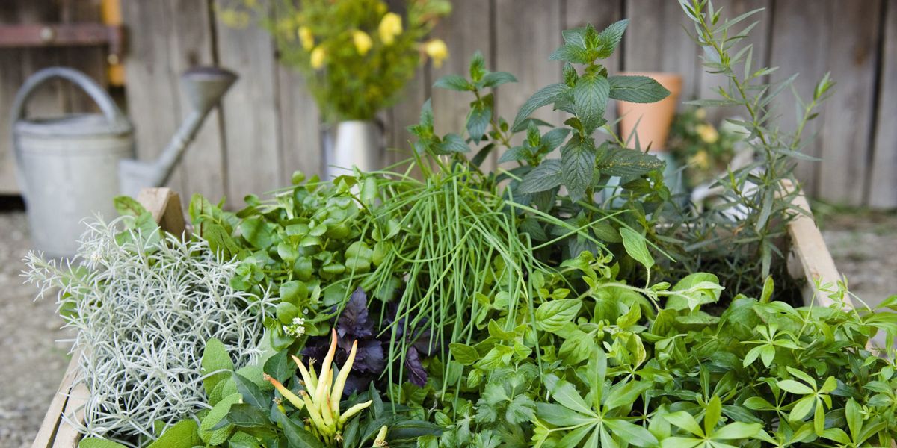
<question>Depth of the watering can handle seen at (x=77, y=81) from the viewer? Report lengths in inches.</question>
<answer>72.8 in.</answer>
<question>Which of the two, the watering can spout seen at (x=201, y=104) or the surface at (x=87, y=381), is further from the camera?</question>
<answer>The watering can spout seen at (x=201, y=104).</answer>
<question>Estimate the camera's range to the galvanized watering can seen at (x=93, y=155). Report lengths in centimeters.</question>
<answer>190.3 cm.</answer>
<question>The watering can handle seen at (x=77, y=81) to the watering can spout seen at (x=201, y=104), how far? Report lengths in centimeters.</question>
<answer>24.3 cm.</answer>
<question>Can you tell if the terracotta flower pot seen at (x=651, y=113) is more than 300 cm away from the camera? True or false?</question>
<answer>False.</answer>
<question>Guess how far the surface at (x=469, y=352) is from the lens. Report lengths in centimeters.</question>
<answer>94.8 cm.</answer>
